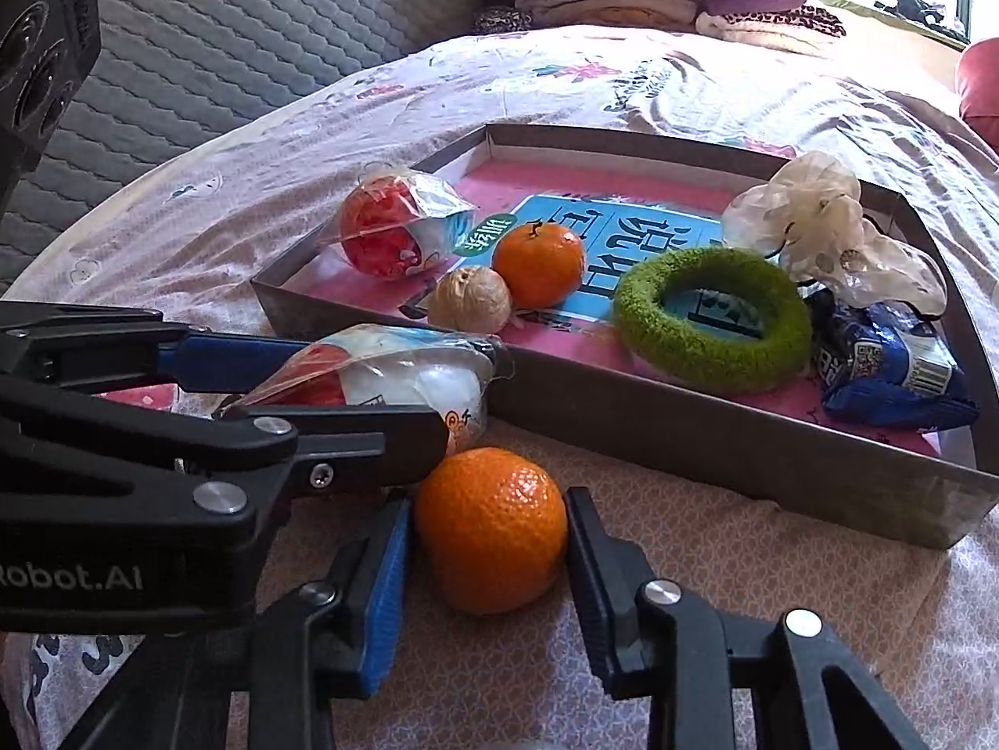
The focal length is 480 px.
Camera-to-tangerine seen at (489, 513) range (inches)? Answer: Around 3.8 inches.
Camera-to-blue packet range (inches)? Answer: Around 4.5 inches.
The tangerine seen at (489, 513) width (inches)? Answer: 1.3 inches or so.
